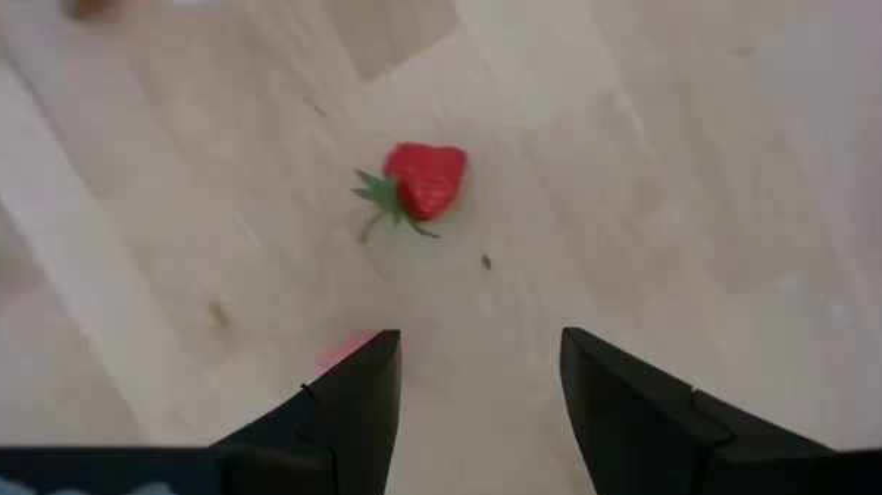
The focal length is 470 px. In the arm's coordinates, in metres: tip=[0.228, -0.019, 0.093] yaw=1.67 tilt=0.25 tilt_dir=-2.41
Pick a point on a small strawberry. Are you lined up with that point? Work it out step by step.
Small strawberry: at (413, 196)
Going straight down, the gripper lands at: (492, 275)
Gap right in the image ≈ -0.030 m
Gap up in the image ≈ 0.034 m
Image right, in the arm's axes = (cos(yaw), sin(yaw)) = (cos(1.67), sin(1.67)) = (-0.099, 0.995)
Image up, in the arm's axes = (-sin(yaw), cos(yaw)) = (-0.995, -0.099)
Move = gap right × image right + gap up × image up = -0.030 × (-0.099, 0.995) + 0.034 × (-0.995, -0.099) = (-0.031, -0.033) m
New position = tip + move = (0.228, -0.019) + (-0.031, -0.033) = (0.197, -0.052) m
Distance to move = √((-0.031)² + (-0.033)²) = 0.045 m
Lined up (within 0.02 m)? 0.045 ≥ 0.02, so no
